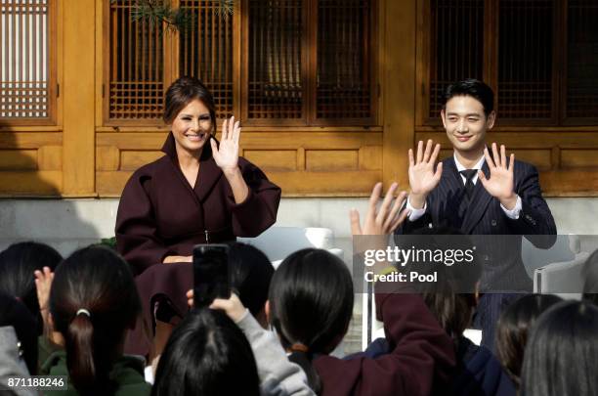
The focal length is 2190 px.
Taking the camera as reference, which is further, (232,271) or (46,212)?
(46,212)

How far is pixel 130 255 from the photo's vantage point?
994 centimetres

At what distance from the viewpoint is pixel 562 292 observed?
9232 millimetres

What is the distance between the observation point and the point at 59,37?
58.6ft

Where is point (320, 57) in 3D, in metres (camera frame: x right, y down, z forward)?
(0.17, -1.17, 18.20)

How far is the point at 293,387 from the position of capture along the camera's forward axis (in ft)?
18.2

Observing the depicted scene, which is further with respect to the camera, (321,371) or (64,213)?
(64,213)

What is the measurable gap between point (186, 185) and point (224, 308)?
4676mm

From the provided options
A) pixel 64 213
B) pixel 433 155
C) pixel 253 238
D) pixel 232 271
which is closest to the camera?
pixel 232 271

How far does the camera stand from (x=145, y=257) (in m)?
9.98

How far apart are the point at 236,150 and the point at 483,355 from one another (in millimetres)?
3550

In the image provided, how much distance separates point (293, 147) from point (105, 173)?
1555 mm

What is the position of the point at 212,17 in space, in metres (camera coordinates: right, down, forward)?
(-0.71, -1.48, 17.94)

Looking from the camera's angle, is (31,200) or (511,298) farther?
(31,200)

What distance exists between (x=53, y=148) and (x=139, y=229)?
26.2 feet

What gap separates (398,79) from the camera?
17.9 m

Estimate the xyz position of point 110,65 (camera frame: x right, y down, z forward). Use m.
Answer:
(-1.54, -1.09, 17.97)

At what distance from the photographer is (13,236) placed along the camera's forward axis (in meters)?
17.9

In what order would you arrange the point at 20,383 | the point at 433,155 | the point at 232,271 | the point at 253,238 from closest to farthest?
the point at 20,383, the point at 232,271, the point at 433,155, the point at 253,238

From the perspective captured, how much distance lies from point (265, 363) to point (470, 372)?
46.1 inches

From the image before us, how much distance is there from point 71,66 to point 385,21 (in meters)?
2.59

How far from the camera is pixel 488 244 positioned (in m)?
9.08

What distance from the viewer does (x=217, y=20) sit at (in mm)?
18029
